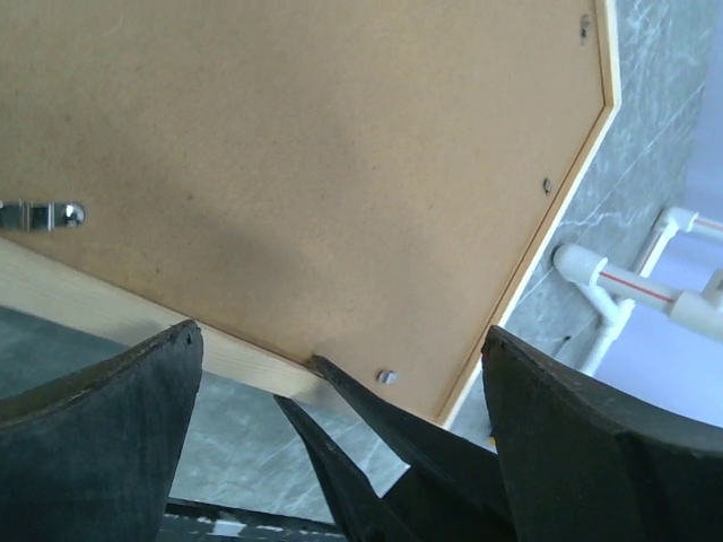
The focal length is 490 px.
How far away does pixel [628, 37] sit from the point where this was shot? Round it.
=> Maybe 0.43 meters.
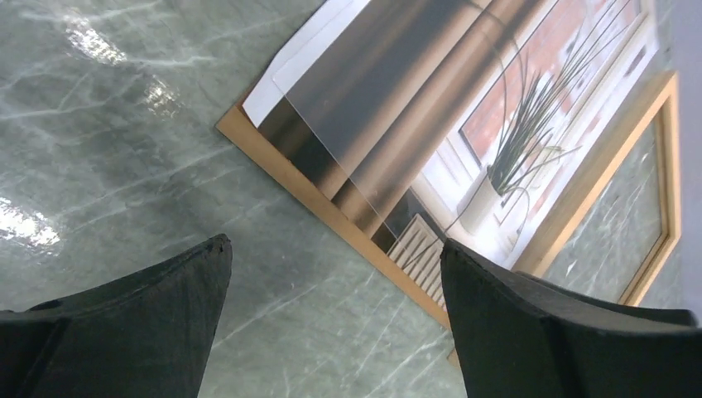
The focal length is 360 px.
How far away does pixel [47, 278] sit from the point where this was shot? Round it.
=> Maybe 0.16 meters.
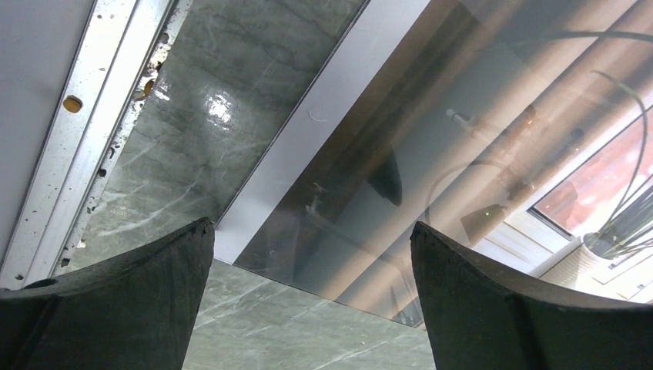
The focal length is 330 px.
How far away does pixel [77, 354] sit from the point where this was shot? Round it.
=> Maybe 0.07 meters.
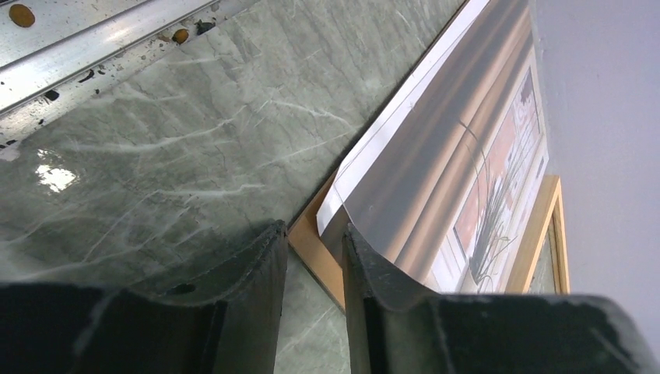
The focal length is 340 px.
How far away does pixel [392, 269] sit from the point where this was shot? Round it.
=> Maybe 0.09 meters.
